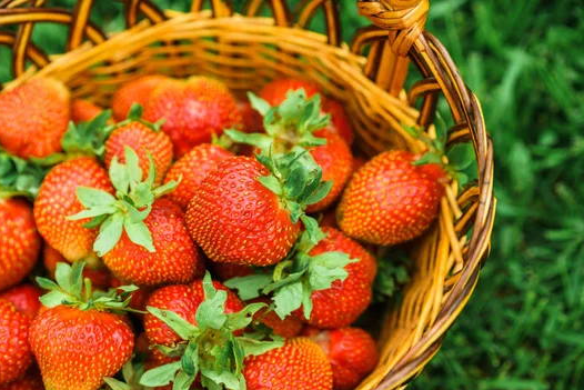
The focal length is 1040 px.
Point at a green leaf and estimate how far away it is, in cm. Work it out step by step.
Position in the image: (174, 322)
Opposite edges: (147, 307), (197, 335)
Size in the image = sqrt((197 - 147)**2 + (335 - 307)**2) = 57 px
Real size ~ 1.9 cm
Distance from the camera = focal length * real size / size in the image = 1040 * 1.9 / 57 = 34.7 cm
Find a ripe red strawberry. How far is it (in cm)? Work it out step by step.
Position in the image: (240, 216)
Opposite edges: (208, 176), (278, 261)
Size in the image = sqrt((278 - 208)**2 + (261 - 176)**2) = 110 px
Real size ~ 3.8 cm
Distance from the camera = focal length * real size / size in the image = 1040 * 3.8 / 110 = 35.9 cm
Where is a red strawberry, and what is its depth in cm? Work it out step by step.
Position in the image: (140, 228)
Opposite edges: (110, 166), (174, 281)
Size in the image = sqrt((174 - 110)**2 + (281 - 166)**2) = 132 px
Real size ~ 4.7 cm
Distance from the camera = focal length * real size / size in the image = 1040 * 4.7 / 132 = 37.0 cm
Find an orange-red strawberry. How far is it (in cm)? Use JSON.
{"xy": [201, 338], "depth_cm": 35.3}
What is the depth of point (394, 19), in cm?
35.6
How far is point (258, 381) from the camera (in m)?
0.361
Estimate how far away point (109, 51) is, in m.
0.430
